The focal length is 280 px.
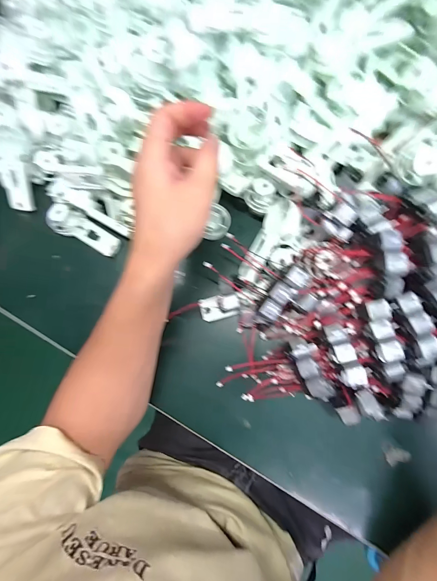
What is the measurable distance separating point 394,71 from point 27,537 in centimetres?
49.6

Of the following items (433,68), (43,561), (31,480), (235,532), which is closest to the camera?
(43,561)

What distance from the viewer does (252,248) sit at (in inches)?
12.27

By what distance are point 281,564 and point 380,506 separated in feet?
0.55

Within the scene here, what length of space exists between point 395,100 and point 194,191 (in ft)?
0.71

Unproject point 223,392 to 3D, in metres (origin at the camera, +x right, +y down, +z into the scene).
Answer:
(0.007, 0.129, 0.338)

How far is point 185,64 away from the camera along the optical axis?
0.901ft

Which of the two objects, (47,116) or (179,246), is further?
(47,116)

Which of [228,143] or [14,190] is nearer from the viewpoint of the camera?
[228,143]

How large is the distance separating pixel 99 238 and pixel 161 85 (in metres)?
0.18

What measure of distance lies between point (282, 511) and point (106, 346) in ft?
1.22

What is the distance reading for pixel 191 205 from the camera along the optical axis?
0.22 m

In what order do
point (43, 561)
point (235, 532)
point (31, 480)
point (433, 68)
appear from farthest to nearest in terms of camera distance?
point (235, 532) → point (433, 68) → point (31, 480) → point (43, 561)

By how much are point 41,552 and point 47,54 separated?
19.65 inches

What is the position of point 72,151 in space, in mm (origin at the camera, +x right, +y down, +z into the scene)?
(-160, -150, 318)

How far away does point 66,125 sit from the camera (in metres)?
0.35

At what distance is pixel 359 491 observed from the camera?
304mm

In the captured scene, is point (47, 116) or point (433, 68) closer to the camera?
point (433, 68)

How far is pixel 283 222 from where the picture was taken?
12.36 inches

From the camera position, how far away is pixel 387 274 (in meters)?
0.23

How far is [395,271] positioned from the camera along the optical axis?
0.23 meters

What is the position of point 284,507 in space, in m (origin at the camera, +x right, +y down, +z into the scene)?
(0.099, 0.328, 0.395)

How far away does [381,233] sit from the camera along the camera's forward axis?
239mm
